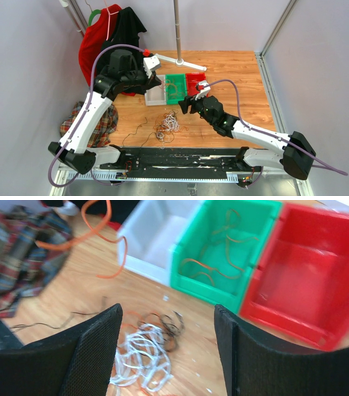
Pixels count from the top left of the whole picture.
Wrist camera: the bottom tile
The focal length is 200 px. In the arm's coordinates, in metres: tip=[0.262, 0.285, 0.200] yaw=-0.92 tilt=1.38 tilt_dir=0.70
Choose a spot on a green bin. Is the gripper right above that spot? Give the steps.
Green bin: pixel (204, 291)
Where the gripper would land: (201, 353)
Gap right in the picture ≈ 0.015 m
Gap up in the picture ≈ 0.085 m
Picture right, in the arm's axes = (cos(yaw), sin(yaw)) = (cos(-0.92), sin(-0.92)) = (0.606, -0.796)
Picture up, in the arm's axes = (-sin(yaw), cos(yaw)) = (0.796, 0.606)
Move = gap right · picture right + gap up · picture up = 0.015 · (0.606, -0.796) + 0.085 · (0.796, 0.606) = (0.077, 0.040) m
Target = tip + move = (0.262, 0.285) + (0.077, 0.040) = (0.339, 0.325) m
Length of the move = √(0.077² + 0.040²) = 0.087 m
Lined up (within 0.02 m)? 0.087 ≥ 0.02, so no
